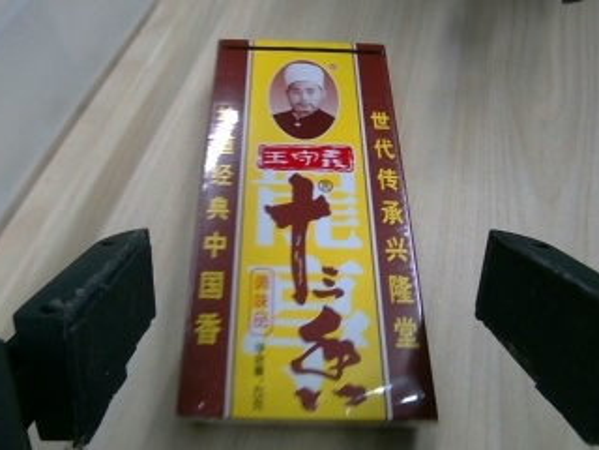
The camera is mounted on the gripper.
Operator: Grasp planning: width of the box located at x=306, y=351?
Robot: Looks like 5.6 centimeters.
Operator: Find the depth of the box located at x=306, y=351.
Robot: The depth is 9.5 centimeters.
